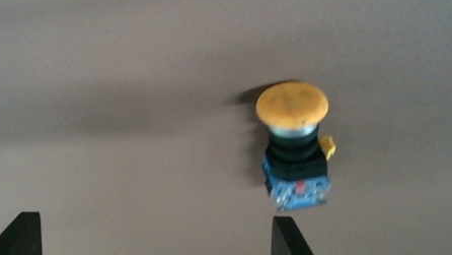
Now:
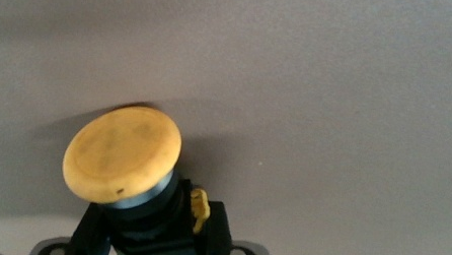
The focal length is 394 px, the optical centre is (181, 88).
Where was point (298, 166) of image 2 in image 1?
[366, 120]
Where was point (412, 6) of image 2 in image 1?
[433, 18]
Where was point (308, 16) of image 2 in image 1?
[373, 27]
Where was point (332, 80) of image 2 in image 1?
[387, 64]
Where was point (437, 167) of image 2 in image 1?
out of view
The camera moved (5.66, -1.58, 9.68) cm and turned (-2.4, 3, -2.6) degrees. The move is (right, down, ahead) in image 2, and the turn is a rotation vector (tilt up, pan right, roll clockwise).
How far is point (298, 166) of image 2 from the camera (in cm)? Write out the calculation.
Match in image 1: (366, 120)
Lens distortion: small
With the camera's turn undone = (366, 120) rotated by (2.4, -3, 2.6) degrees = (340, 111)
Shift in y = 111 - 166 = -55 px
Pixels from centre = 111 - 88 = 23 px
Depth = (focal length * move down - pixels from centre * move ahead) / shift = (394 * (-1.58) - 23 * 9.68) / (-55) = (-622.52 - 222.64) / (-55) = -845.16 / (-55) = 15.4 cm
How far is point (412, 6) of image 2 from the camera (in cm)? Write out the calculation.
Match in image 1: (433, 18)
Lens distortion: small
With the camera's turn undone = (433, 18) rotated by (2.4, -3, 2.6) degrees = (410, 14)
Shift in y = 14 - 6 = 8 px, too small to triangulate
Depth by eye ≈ 12.3 cm
